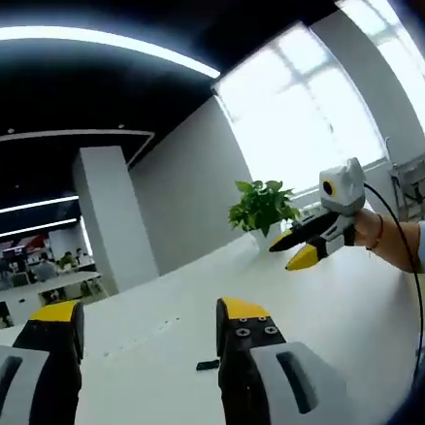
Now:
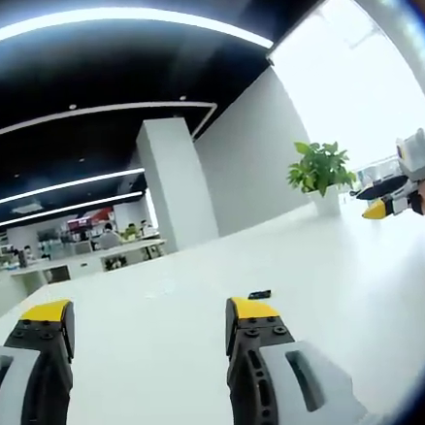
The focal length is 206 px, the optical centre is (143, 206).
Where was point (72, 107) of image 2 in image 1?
[10, 131]
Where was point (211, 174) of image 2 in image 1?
[146, 202]
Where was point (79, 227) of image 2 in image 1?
[15, 256]
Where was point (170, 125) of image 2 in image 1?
[106, 153]
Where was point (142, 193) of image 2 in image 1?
[76, 220]
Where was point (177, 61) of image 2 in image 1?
[120, 89]
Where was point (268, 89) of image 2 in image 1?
[209, 120]
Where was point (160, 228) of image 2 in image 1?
[95, 258]
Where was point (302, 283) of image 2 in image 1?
hidden
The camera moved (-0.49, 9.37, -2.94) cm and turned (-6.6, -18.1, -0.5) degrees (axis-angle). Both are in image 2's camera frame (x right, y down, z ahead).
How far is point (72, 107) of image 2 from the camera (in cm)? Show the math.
Same point in image 1: (10, 131)
Lens distortion: too large to triangulate
Depth ≈ 217.6 cm
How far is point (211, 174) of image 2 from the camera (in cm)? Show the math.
Same point in image 1: (146, 202)
Lens distortion: small
With the camera's turn undone = (146, 202) rotated by (6.6, 18.1, 0.5) degrees = (214, 177)
Disparity in x = 214 − 211 = 3 px, too small to triangulate
Depth ≈ 352.1 cm
